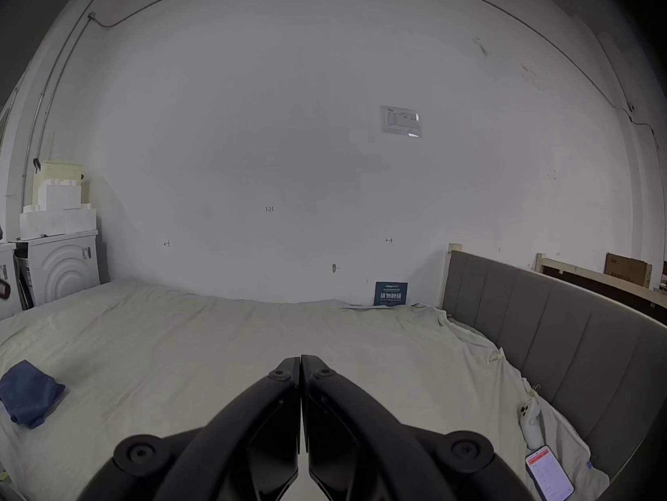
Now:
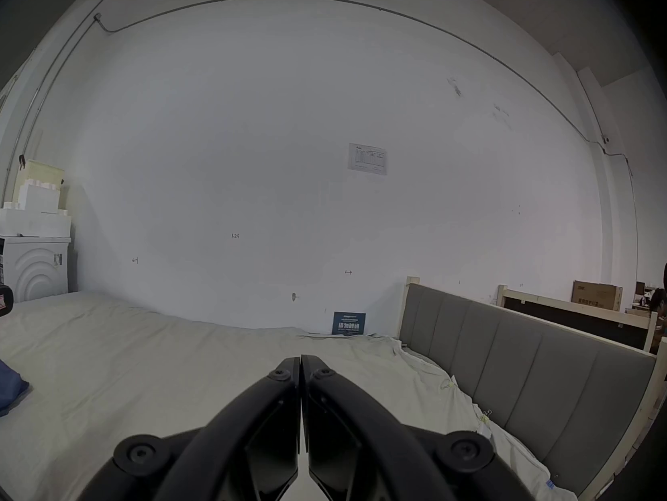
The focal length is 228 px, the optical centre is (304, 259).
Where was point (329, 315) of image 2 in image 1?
[370, 286]
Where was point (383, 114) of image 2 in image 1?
[411, 75]
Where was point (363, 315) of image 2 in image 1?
[405, 285]
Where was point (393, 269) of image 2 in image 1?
[434, 236]
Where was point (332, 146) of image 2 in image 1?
[362, 110]
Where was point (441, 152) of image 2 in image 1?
[474, 113]
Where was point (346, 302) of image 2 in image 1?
[387, 271]
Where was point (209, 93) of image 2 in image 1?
[225, 67]
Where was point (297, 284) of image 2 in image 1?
[337, 254]
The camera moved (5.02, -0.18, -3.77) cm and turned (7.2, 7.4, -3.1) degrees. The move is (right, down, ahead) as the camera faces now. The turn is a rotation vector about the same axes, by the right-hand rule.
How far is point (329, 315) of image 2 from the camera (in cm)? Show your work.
In image 1: (370, 286)
Lens distortion: small
Corrected for the turn = (370, 286) rotated by (-7.2, -7.4, 3.1) degrees = (338, 317)
Shift in x = 338 - 329 = 9 px, too small to triangulate
Estimated depth ≈ 118.6 cm
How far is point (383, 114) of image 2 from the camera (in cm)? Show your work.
In image 1: (411, 75)
Lens distortion: too large to triangulate
Estimated depth ≈ 115.2 cm
